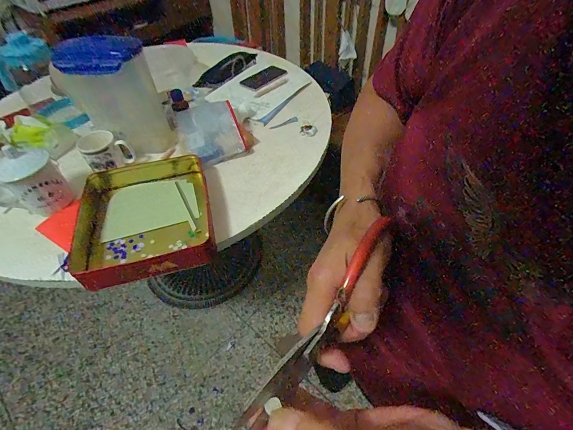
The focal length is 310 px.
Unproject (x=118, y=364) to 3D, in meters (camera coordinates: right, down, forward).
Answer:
(-0.616, 0.547, 1.143)

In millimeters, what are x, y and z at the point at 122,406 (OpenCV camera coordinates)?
(-550, 642, 1050)

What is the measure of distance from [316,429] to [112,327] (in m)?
1.307

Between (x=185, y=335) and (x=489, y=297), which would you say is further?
(x=185, y=335)

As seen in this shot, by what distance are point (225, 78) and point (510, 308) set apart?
99.5 cm

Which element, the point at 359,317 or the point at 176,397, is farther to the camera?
the point at 176,397

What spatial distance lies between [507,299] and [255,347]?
1044 millimetres

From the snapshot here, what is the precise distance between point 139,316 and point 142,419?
1.230 feet

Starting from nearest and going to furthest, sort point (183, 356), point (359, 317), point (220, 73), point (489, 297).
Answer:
point (359, 317) < point (489, 297) < point (220, 73) < point (183, 356)

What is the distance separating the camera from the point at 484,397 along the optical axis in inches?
9.34

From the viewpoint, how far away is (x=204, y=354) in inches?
45.81

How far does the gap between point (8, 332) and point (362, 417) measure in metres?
1.563

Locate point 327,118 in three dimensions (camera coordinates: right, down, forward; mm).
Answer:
(108, -257, 830)

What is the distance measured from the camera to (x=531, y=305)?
0.821 feet

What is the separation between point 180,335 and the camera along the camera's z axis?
121.6 cm

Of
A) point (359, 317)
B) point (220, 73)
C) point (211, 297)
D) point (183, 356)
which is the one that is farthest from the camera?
point (211, 297)

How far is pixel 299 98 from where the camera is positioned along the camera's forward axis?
924mm

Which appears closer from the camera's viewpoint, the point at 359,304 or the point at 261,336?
the point at 359,304

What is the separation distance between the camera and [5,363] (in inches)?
45.58

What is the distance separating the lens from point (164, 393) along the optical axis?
1.072 metres

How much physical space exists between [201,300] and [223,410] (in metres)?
0.423

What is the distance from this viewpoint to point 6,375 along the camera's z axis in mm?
1132

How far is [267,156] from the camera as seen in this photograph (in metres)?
0.776
